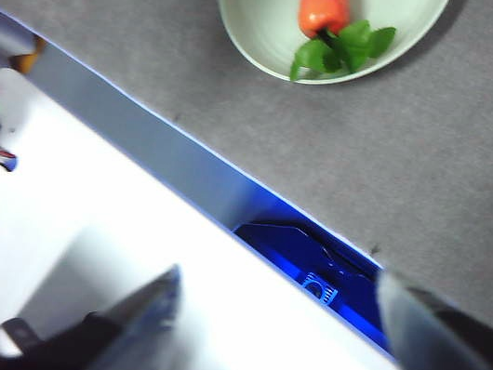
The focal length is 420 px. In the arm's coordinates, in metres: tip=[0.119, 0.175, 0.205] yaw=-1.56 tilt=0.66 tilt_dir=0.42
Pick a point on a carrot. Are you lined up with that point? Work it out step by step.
Carrot: at (324, 11)
Where the gripper would land if lowered straight down: (356, 289)
Gap right in the picture ≈ -0.015 m
Gap up in the picture ≈ 0.213 m
Picture right, in the arm's axes = (cos(yaw), sin(yaw)) = (cos(-1.56), sin(-1.56)) = (0.011, -1.000)
Picture up, in the arm's axes = (-sin(yaw), cos(yaw)) = (1.000, 0.011)
Move = gap right · picture right + gap up · picture up = -0.015 · (0.011, -1.000) + 0.213 · (1.000, 0.011) = (0.213, 0.017) m
Goal = tip + move = (0.119, 0.175) + (0.213, 0.017) = (0.332, 0.192) m
Distance to move = √(0.213² + 0.017²) = 0.214 m
Lined up (within 0.02 m)? 0.214 ≥ 0.02, so no
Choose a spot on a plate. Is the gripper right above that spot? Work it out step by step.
Plate: at (258, 3)
Where the gripper would land if lowered straight down: (356, 289)
Gap right in the picture ≈ -0.083 m
Gap up in the picture ≈ 0.260 m
Picture right, in the arm's axes = (cos(yaw), sin(yaw)) = (cos(-1.56), sin(-1.56)) = (0.011, -1.000)
Picture up, in the arm's axes = (-sin(yaw), cos(yaw)) = (1.000, 0.011)
Move = gap right · picture right + gap up · picture up = -0.083 · (0.011, -1.000) + 0.260 · (1.000, 0.011) = (0.259, 0.086) m
Goal = tip + move = (0.119, 0.175) + (0.259, 0.086) = (0.378, 0.261) m
Distance to move = √(0.259² + 0.086²) = 0.273 m
Lined up (within 0.02 m)? 0.273 ≥ 0.02, so no
